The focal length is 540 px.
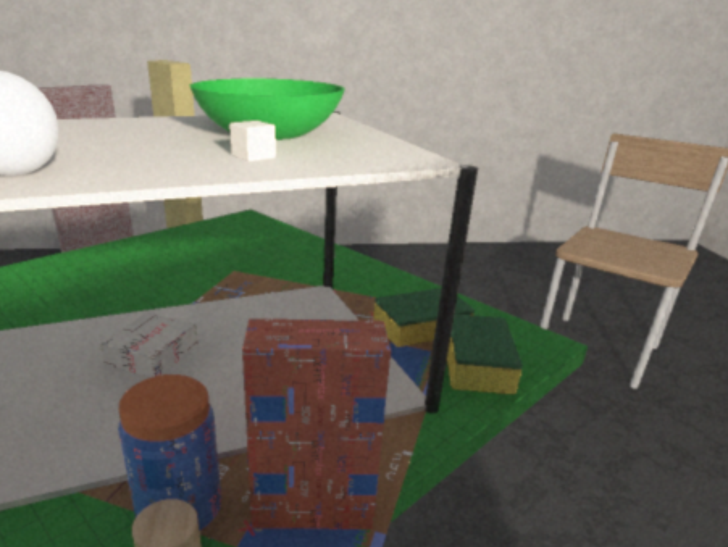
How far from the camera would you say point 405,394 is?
0.565 meters

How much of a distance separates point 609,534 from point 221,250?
132.3 cm

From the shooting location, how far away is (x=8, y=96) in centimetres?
33.5

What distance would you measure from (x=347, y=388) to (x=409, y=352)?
30.8 cm

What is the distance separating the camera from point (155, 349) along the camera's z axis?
1.837 ft

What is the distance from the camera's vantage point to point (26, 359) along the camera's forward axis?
1.883ft

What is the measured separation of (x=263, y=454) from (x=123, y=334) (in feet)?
0.967

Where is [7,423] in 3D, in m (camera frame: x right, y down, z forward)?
(-0.337, 0.141, 0.478)

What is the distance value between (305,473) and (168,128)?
374 mm

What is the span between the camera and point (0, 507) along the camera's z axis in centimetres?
39.6

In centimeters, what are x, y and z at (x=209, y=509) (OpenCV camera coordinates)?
(-11.8, 17.9, 39.1)

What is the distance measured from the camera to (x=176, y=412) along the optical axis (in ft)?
1.163

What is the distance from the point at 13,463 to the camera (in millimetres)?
433

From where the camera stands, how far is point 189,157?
0.443m

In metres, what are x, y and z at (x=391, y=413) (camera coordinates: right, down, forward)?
(0.026, 0.141, 0.535)

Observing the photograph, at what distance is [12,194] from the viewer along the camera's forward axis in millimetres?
331
